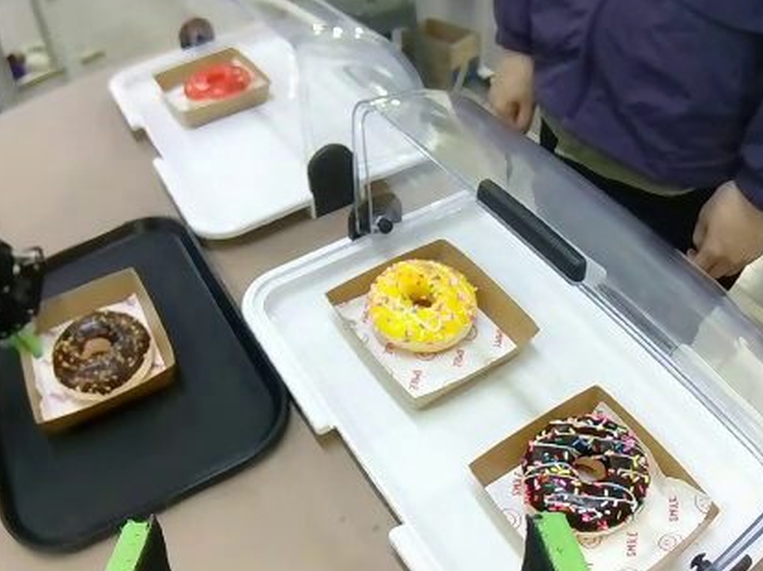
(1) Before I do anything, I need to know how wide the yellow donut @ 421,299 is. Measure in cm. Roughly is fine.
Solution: The width across the yellow donut @ 421,299 works out to 9 centimetres.
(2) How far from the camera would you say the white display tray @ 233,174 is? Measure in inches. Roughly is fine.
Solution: The z-distance from the camera to the white display tray @ 233,174 is 30 inches.
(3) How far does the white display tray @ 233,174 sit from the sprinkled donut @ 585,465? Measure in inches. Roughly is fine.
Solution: Taking depth into account, the sprinkled donut @ 585,465 and the white display tray @ 233,174 are 21 inches apart.
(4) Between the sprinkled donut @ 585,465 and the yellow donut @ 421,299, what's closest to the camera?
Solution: Comparing the sprinkled donut @ 585,465 and the yellow donut @ 421,299, the smaller distance from the camera belongs to the sprinkled donut.
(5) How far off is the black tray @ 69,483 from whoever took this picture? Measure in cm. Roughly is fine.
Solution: The depth of the black tray @ 69,483 is 53 centimetres.
